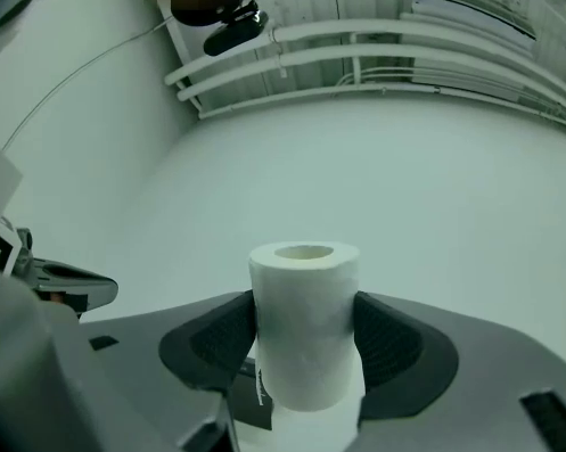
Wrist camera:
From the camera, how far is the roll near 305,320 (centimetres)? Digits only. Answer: 8.5
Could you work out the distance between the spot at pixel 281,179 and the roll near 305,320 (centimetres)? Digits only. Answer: 62.7
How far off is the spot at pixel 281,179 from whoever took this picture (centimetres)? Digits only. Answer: 66.6
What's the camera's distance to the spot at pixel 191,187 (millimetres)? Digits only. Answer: 816
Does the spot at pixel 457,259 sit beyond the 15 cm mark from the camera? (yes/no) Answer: yes
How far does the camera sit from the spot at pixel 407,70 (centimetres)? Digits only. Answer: 71.7
